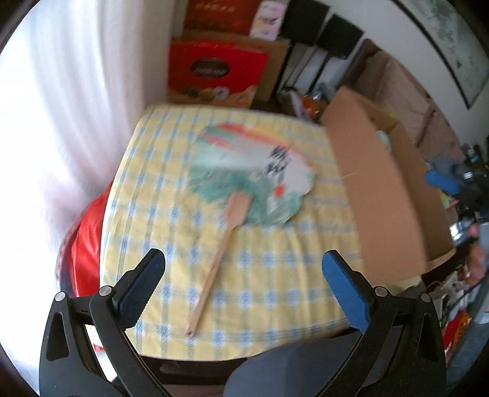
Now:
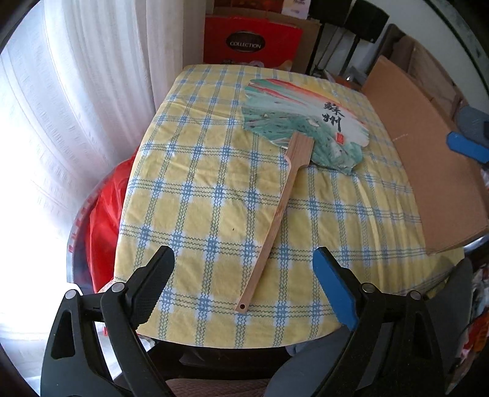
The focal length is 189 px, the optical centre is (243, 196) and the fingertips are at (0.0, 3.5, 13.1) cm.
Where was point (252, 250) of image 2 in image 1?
[195, 294]
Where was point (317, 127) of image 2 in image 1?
[257, 182]
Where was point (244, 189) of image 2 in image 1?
[188, 247]
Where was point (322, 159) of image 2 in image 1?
[257, 217]
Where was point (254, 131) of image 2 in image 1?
[199, 192]
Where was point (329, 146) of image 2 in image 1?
[265, 202]
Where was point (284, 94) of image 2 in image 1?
[233, 143]
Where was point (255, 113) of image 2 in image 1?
[202, 171]
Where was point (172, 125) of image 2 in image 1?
[132, 183]
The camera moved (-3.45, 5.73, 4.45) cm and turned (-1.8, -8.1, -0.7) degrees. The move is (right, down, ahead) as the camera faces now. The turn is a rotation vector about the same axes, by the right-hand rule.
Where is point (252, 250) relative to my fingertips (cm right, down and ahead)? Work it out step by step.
In image 1: (195, 294)
Lens distortion: too large to triangulate
Depth by eye: about 14.6 cm
Right of the camera: about 0.8 cm
Down from the camera: about 4.3 cm
Offset = (right, down, depth) - fingertips = (0.8, 4.3, 14.6) - (0.0, 3.5, 13.1) = (0.8, 0.8, 1.5) cm
Between the fingers? maybe
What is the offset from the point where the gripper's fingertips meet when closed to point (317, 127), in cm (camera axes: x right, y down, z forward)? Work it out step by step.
In image 1: (257, 182)
Lens distortion: too large to triangulate
Depth by eye: about 21.1 cm
Right of the camera: about 9.3 cm
Down from the camera: about -8.6 cm
Offset = (right, down, depth) - fingertips = (9.3, -8.6, 21.1) - (0.0, 3.5, 13.1) = (9.3, -12.1, 8.0) cm
Between the fingers? no
